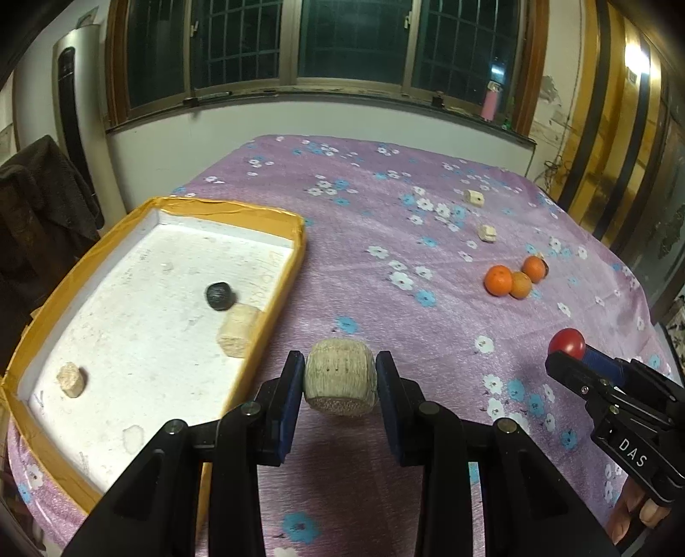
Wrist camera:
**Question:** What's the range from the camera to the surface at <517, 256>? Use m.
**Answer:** 0.309

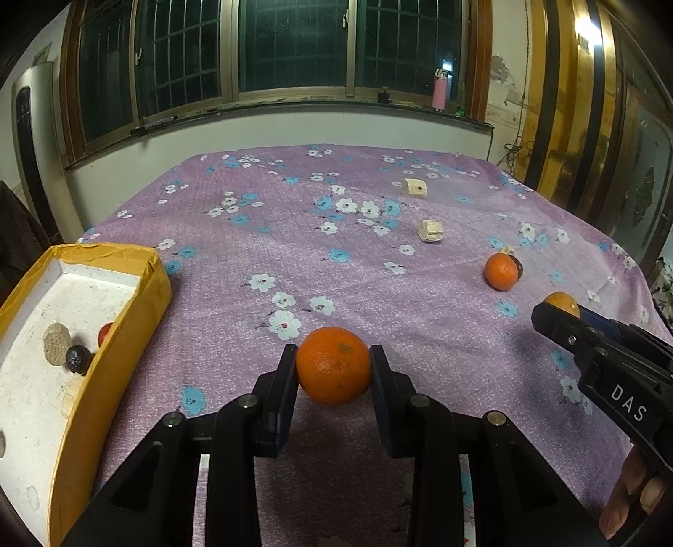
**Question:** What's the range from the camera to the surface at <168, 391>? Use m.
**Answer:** 0.126

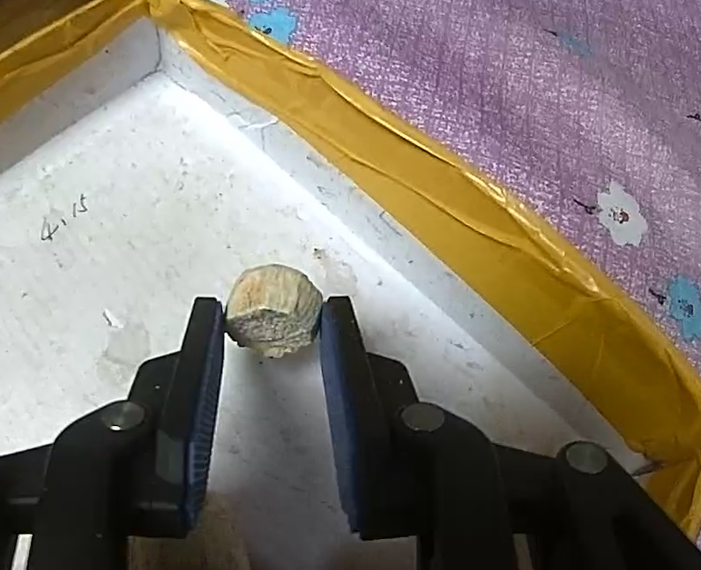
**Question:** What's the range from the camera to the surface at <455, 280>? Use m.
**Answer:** 0.139

